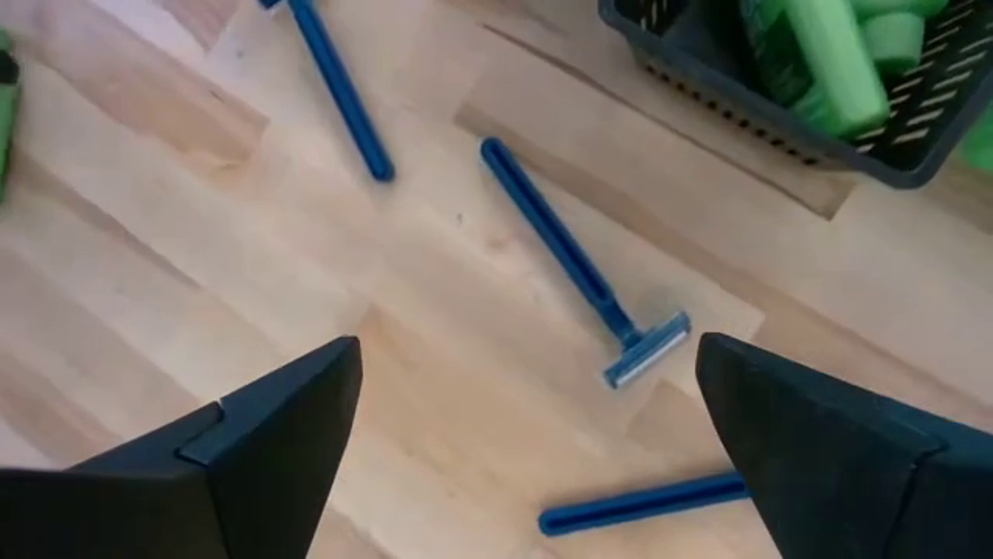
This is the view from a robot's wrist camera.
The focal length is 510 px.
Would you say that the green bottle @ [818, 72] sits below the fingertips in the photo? No
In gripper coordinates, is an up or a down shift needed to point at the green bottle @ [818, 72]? Up
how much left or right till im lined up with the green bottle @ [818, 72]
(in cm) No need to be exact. Right by 10cm
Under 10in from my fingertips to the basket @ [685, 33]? Yes
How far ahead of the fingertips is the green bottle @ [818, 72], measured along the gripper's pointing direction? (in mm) 84mm
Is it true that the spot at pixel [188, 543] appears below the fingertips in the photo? Yes
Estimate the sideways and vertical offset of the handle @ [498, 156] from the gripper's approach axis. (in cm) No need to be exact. Left by 1cm / up by 3cm
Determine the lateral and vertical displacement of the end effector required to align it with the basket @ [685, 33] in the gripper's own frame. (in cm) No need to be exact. Right by 7cm / up by 8cm
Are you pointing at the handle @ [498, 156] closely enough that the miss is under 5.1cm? Yes
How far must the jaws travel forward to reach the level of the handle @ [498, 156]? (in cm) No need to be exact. 12cm
